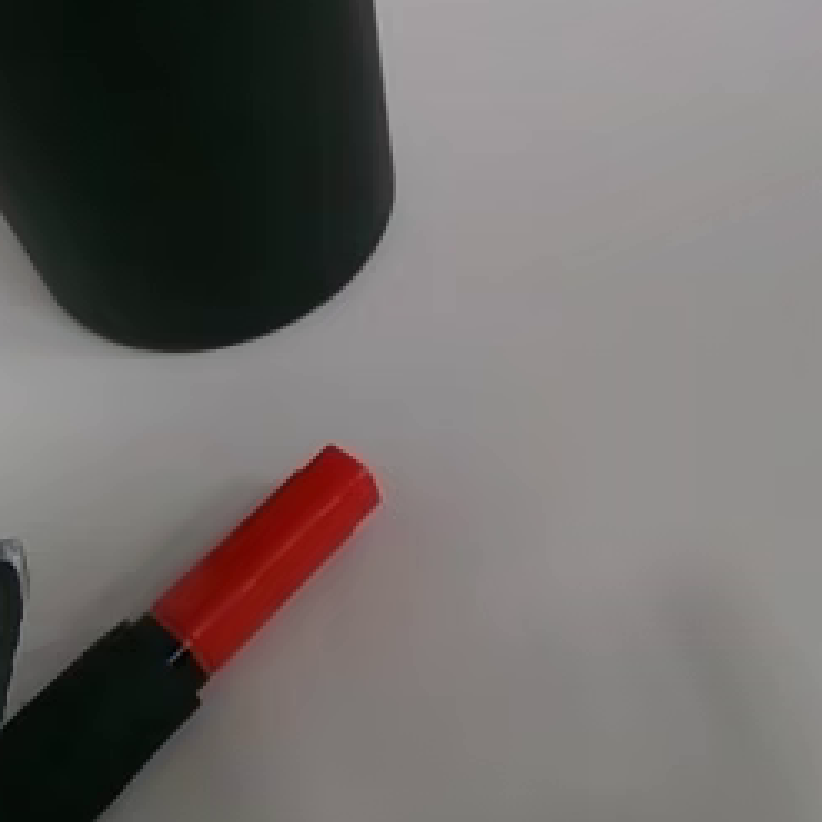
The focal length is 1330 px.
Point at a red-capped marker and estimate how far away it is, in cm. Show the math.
Position in the image: (108, 713)
Endpoints: (105, 636), (187, 718)
Span in pixels = sqrt((187 - 105)**2 + (718 - 636)**2) = 116 px
Real span ~ 1.4 cm
Distance = focal length * real span / span in pixels = 1330 * 1.4 / 116 = 16.1 cm
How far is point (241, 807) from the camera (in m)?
0.15
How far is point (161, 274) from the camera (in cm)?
18.3
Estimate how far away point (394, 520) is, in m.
0.17
